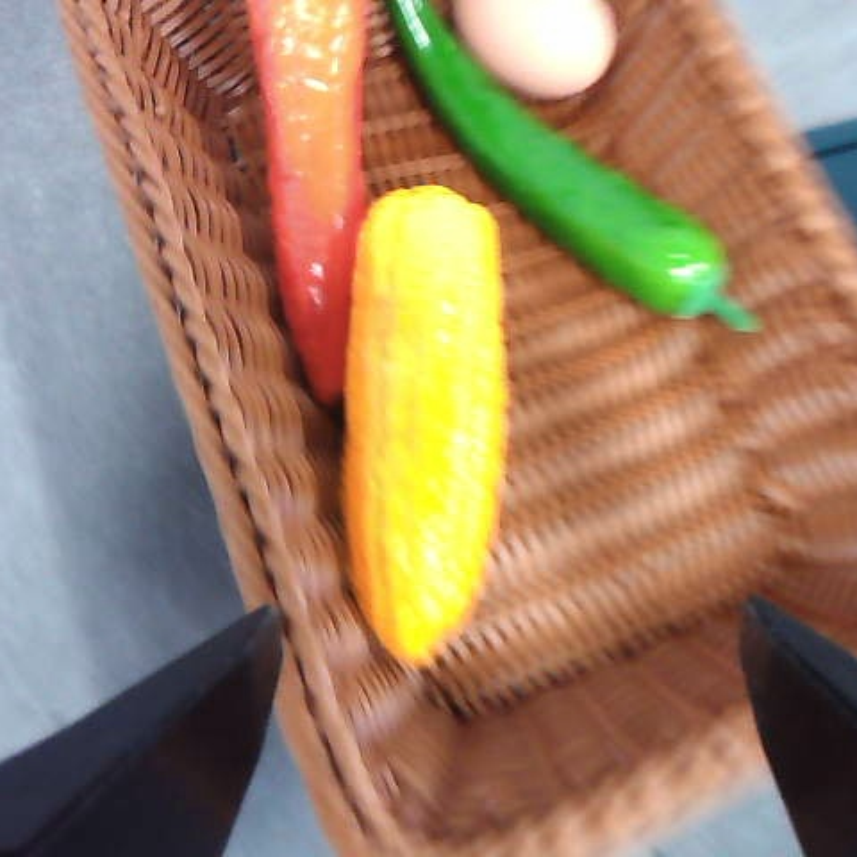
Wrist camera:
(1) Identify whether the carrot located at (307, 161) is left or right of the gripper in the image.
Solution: Left, that's it.
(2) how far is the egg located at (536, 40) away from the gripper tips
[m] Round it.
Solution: Around 0.23 m to the egg located at (536, 40).
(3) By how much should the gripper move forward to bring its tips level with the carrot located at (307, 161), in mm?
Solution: 156 mm from the fingertips.
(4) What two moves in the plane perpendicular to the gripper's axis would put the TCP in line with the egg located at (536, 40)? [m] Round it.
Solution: In the tool frame, pointing the fingers straight at the egg located at (536, 40) calls for a shift of 0.01 m to the right and 0.10 m up.
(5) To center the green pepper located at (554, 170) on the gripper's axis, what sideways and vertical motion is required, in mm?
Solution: The gripper should go 13 mm to the right and 57 mm up.
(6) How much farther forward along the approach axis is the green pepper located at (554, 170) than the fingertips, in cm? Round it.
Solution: Something like 18 cm.
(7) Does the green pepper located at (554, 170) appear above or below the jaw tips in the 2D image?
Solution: In the 2D image, the green pepper located at (554, 170) is above the jaw tips.
